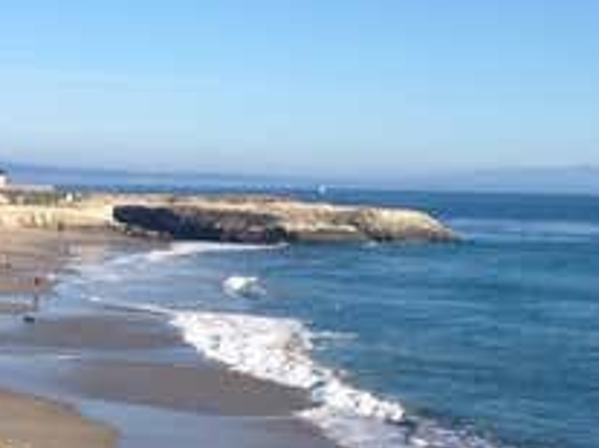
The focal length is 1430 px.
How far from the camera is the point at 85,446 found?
31732 millimetres

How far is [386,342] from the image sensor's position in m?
52.6

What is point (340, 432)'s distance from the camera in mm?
34553

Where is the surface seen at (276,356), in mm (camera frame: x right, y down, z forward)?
(-764, 4408, 47204)

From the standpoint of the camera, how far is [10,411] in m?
35.1

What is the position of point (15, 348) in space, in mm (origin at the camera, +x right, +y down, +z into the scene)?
(-9337, 4105, 47099)

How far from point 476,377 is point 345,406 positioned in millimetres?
7147

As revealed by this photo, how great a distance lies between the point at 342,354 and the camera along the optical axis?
1930 inches

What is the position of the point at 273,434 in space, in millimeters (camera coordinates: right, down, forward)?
(-620, 5040, 34005)

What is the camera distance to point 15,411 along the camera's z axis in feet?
116

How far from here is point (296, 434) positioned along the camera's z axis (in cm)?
3403

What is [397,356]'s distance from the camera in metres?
48.7

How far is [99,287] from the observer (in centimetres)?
7168
